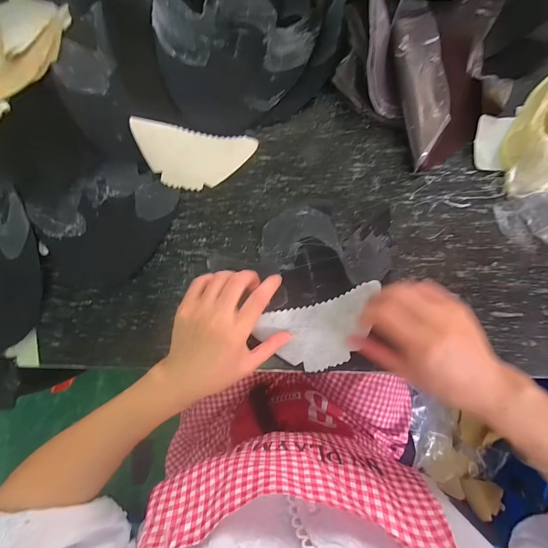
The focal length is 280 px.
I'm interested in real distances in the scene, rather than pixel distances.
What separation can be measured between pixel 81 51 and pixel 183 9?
13.8cm

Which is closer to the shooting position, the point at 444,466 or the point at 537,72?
the point at 537,72

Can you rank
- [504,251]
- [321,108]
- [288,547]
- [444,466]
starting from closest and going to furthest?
[288,547]
[504,251]
[321,108]
[444,466]

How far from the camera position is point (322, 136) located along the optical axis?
344 mm

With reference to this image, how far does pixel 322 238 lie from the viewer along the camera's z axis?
0.321 meters

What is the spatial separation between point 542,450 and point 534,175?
0.837 ft

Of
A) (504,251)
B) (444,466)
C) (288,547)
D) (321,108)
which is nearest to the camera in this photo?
(288,547)

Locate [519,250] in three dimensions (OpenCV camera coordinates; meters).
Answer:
(0.266, -0.025, 0.307)

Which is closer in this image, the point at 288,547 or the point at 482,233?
the point at 288,547

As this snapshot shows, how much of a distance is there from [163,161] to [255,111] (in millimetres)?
128

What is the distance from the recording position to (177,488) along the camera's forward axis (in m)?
0.252

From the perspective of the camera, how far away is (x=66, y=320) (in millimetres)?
343

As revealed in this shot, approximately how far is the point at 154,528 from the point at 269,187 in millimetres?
337

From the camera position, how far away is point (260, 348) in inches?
11.56

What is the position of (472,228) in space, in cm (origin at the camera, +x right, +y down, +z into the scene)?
(22.2, -5.1, 31.6)

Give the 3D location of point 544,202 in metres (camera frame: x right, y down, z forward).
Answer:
(0.286, -0.076, 0.300)

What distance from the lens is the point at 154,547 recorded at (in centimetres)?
20.5

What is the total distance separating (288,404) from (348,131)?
14.17 inches

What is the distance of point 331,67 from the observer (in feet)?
1.085

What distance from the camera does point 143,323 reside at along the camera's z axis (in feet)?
1.104

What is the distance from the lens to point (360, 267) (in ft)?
1.045

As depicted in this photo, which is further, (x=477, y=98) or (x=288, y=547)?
(x=477, y=98)
